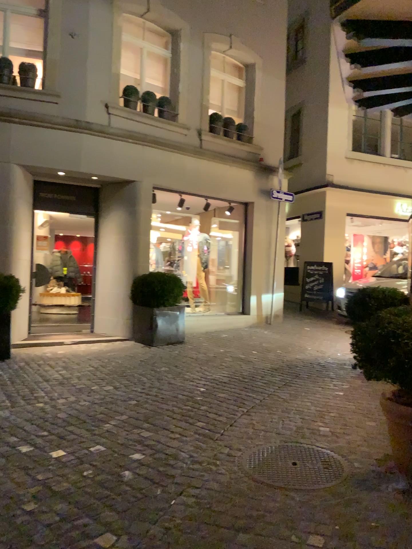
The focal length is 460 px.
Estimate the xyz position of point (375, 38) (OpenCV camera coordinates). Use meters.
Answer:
(1.28, -1.72, 3.41)

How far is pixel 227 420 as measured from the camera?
371 centimetres

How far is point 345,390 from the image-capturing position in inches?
178

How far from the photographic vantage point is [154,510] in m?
2.39

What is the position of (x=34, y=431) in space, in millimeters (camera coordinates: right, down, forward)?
(-1267, 1206, 3377)

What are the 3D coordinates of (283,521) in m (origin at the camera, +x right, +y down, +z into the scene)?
(0.39, 1.27, 2.29)

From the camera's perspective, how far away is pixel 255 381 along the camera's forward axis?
15.9ft

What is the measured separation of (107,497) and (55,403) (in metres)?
1.70

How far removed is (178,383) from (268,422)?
133 cm

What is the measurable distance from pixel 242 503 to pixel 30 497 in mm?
1153

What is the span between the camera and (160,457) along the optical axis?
3.01m

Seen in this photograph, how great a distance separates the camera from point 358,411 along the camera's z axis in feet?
12.9

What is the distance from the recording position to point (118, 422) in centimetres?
361

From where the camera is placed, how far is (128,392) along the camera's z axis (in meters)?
4.39

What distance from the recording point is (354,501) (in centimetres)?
249
